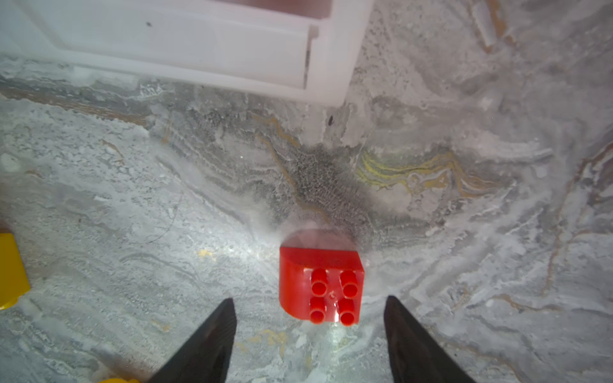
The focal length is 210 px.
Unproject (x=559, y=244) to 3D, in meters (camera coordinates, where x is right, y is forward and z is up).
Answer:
(0.151, 0.128, -0.031)

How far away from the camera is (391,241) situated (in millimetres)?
130

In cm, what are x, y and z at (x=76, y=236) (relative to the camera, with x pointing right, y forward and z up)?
(-14.4, 13.4, -2.8)

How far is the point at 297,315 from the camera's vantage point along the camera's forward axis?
0.121m

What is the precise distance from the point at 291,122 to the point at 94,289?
166 millimetres

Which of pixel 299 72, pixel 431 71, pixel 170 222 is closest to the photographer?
pixel 299 72

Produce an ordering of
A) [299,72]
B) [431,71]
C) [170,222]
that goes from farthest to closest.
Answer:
1. [170,222]
2. [431,71]
3. [299,72]

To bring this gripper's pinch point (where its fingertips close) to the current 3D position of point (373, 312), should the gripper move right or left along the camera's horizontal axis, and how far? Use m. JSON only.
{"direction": "right", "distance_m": 0.043}

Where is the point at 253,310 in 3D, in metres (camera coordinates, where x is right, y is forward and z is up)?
(-0.035, 0.144, -0.076)

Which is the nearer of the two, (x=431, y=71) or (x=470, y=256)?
(x=431, y=71)

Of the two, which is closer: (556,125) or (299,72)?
(299,72)

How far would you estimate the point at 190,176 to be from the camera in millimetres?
123

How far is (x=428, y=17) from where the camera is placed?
0.336 feet

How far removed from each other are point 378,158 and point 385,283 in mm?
75

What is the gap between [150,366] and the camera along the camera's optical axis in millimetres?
157

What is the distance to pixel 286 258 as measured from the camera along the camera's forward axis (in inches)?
4.87

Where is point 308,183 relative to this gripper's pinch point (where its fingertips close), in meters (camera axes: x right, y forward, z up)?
(0.001, 0.028, 0.053)

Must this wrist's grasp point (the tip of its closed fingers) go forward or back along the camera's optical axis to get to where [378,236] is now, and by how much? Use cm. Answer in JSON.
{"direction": "forward", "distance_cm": 3.4}

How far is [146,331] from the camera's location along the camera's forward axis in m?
0.150

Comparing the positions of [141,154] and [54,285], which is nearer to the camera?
[141,154]

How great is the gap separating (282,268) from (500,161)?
13.4cm

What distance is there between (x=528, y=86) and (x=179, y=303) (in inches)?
9.19

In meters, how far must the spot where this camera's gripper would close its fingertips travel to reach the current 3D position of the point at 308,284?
0.021

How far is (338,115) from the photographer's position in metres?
0.114

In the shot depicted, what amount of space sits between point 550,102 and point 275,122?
142 millimetres

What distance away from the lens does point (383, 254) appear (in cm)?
13.2

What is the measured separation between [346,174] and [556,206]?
4.79 inches
